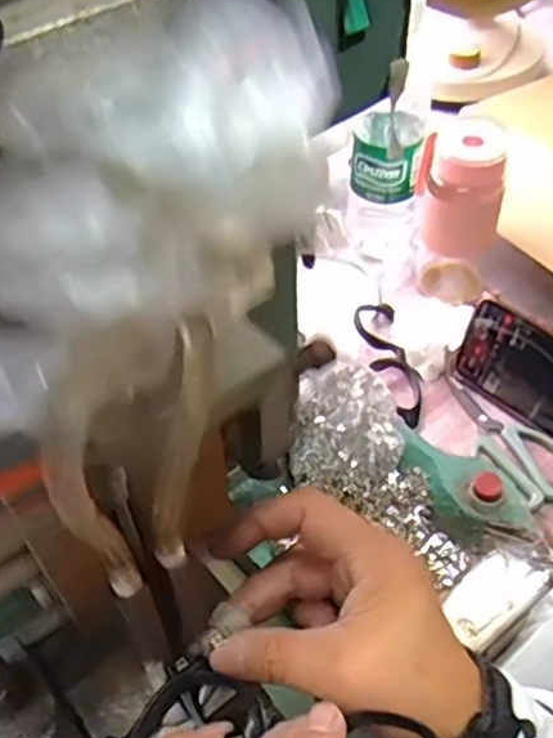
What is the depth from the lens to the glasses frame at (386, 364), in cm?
65.4
